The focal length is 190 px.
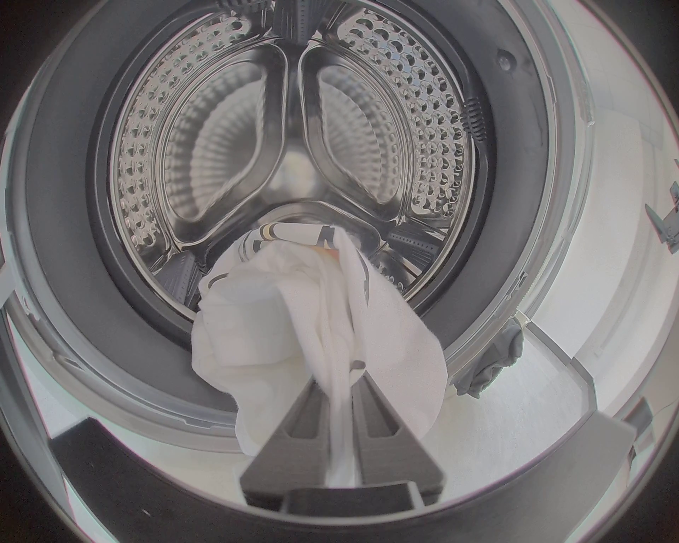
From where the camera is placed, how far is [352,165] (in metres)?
0.297

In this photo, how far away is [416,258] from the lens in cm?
29.7

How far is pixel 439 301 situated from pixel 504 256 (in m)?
0.080

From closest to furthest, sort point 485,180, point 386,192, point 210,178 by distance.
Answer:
point 485,180 < point 210,178 < point 386,192

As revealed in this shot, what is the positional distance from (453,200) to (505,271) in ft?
0.582

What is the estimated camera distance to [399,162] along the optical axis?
320mm

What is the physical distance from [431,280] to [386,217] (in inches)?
8.42

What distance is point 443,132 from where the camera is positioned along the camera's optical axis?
0.219 meters

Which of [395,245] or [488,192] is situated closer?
[488,192]

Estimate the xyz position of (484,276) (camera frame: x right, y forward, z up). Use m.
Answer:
(0.136, 0.144, -0.005)

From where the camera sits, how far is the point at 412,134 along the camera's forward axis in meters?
0.269

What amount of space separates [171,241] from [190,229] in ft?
0.136

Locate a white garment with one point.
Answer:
(284, 324)

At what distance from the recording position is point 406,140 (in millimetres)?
283

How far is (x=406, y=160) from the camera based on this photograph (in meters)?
0.313

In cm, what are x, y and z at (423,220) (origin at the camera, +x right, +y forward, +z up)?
(15.8, 32.2, 9.5)

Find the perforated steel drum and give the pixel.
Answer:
(211,141)

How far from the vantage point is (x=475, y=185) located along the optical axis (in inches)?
5.45

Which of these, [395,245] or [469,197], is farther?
[395,245]
